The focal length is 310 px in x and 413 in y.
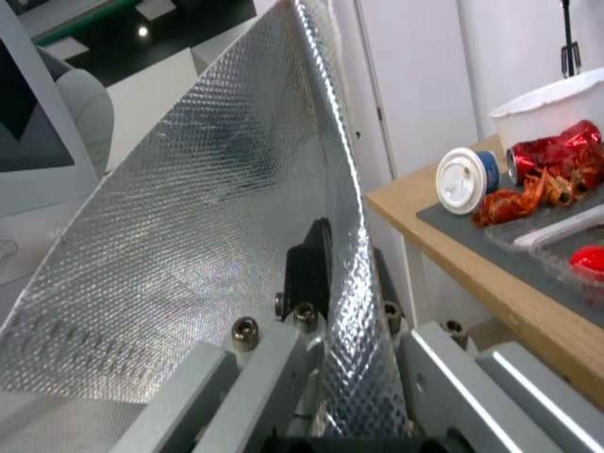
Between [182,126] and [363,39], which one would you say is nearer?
[182,126]

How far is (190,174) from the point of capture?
0.517 ft

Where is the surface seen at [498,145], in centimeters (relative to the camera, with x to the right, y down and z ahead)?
(53.6, -16.9, 82.4)

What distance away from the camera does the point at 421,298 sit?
3.168 ft

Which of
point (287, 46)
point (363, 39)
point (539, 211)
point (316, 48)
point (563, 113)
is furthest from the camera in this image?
point (363, 39)

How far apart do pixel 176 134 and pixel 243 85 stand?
0.124 feet

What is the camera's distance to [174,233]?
0.16 metres

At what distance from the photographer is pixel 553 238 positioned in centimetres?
36.2

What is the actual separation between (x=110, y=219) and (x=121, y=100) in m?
3.34

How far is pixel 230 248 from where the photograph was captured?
173 millimetres

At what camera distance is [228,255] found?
6.81 inches

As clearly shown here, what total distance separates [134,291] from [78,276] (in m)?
0.03

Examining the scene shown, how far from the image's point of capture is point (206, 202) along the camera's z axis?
0.16 metres

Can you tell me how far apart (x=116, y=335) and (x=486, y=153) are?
0.61 m

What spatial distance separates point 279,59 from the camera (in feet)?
0.48

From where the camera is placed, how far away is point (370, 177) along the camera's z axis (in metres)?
1.36

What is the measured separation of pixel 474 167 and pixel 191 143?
0.49 metres

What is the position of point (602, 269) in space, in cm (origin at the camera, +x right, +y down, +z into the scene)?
(26.8, 2.8, 27.0)

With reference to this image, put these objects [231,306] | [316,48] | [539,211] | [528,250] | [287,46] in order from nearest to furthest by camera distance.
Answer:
[316,48] → [287,46] → [231,306] → [528,250] → [539,211]

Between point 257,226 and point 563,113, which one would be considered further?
point 563,113

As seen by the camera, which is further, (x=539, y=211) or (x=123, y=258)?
(x=539, y=211)

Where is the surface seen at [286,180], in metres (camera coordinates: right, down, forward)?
(-0.008, -0.019, 0.165)

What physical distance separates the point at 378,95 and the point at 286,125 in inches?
46.98
